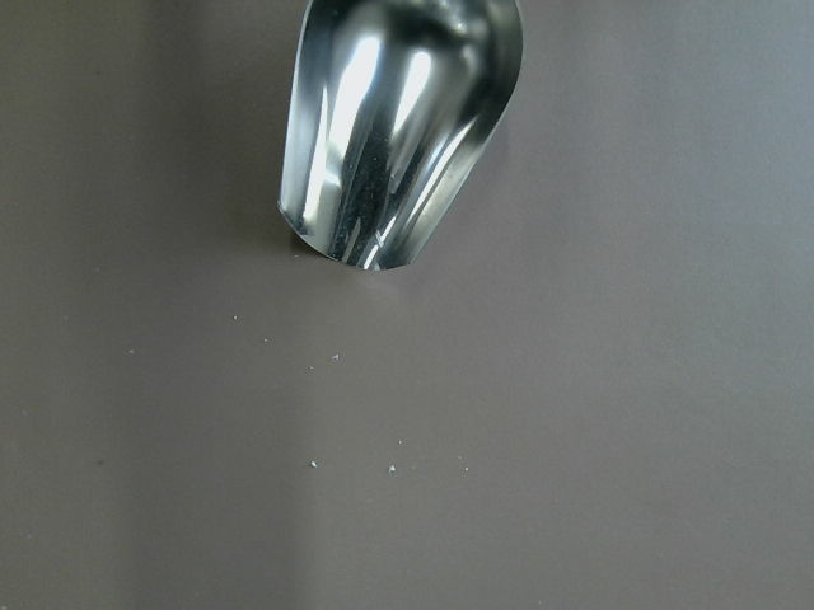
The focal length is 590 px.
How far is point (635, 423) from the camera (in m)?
0.299
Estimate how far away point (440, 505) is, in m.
0.297
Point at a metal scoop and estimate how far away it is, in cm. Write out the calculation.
Location: (405, 81)
Edge pixels: (289, 114), (486, 140)
Span in the image = sqrt((486 - 289)^2 + (140 - 114)^2) = 199 px
Actual span: about 8.9 cm
Distance = focal length * actual span / span in the image = 590 * 8.9 / 199 = 26.4 cm
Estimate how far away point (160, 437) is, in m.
0.292
